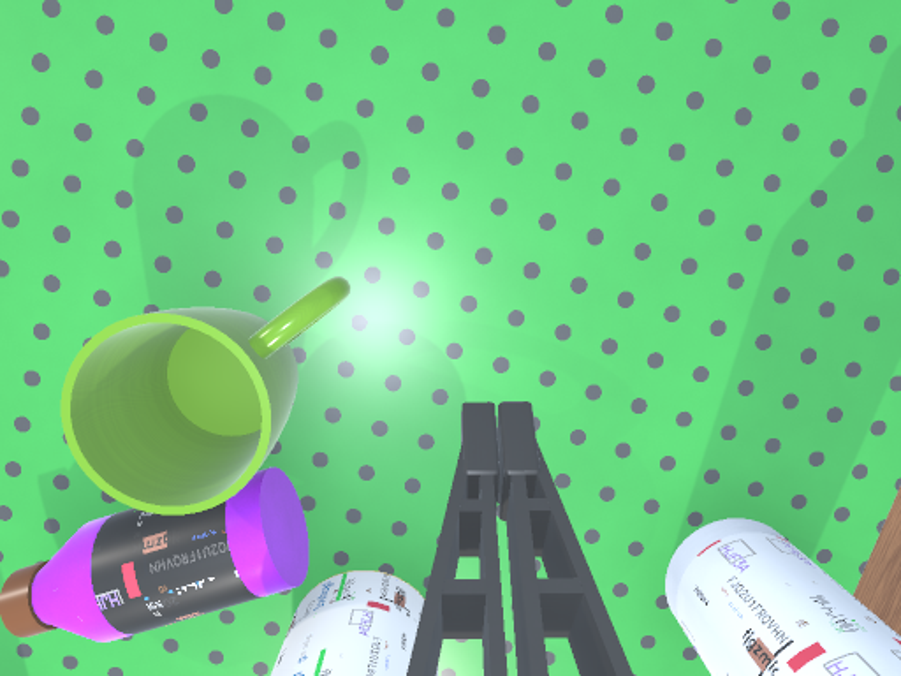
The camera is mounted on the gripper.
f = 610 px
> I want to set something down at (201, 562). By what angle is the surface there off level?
11 degrees
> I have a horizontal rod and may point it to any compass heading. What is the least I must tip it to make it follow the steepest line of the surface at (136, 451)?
86 degrees
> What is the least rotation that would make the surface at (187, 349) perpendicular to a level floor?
89 degrees
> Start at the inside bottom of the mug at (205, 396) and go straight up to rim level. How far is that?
6.5 centimetres
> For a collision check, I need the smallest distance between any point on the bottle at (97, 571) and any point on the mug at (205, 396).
0.7 centimetres
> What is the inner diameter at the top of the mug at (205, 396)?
6.8 centimetres
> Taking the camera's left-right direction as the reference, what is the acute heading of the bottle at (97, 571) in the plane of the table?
17 degrees
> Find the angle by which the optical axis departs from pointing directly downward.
9 degrees
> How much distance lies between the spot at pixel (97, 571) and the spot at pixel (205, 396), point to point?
8.2 centimetres
